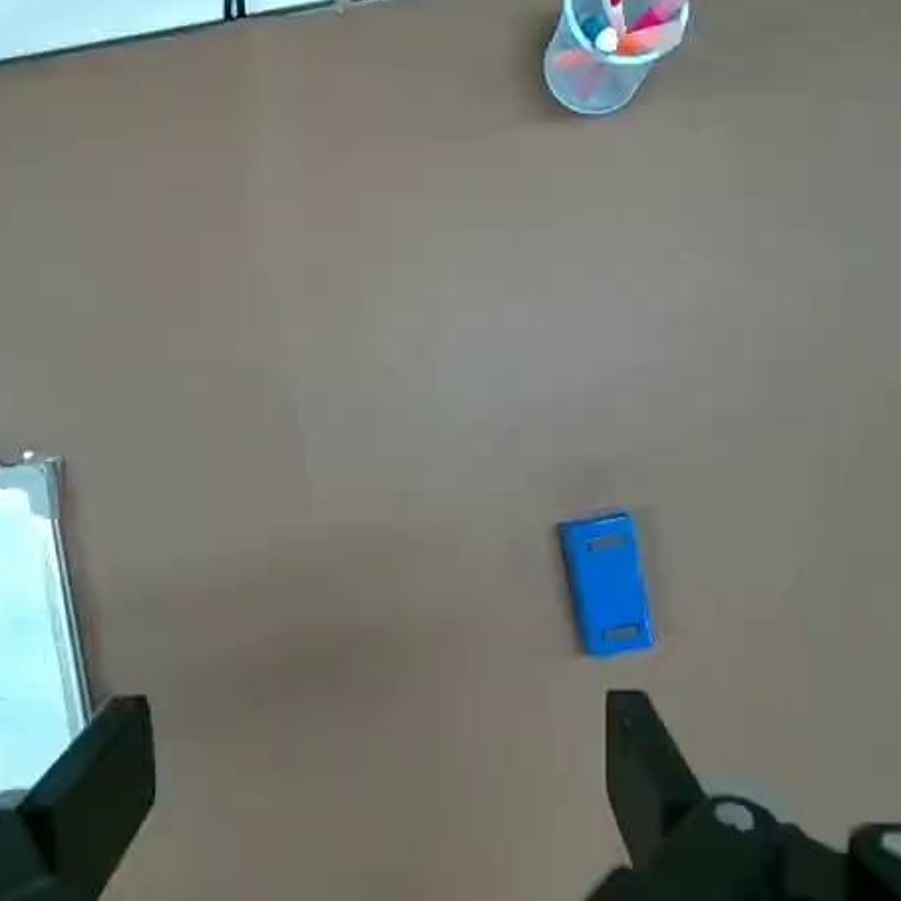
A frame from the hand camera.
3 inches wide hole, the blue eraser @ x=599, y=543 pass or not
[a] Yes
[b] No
[a]
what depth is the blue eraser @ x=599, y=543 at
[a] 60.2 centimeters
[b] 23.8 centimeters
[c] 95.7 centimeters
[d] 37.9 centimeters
[a]
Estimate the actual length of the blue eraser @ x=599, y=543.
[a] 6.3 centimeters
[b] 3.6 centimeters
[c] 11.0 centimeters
[c]
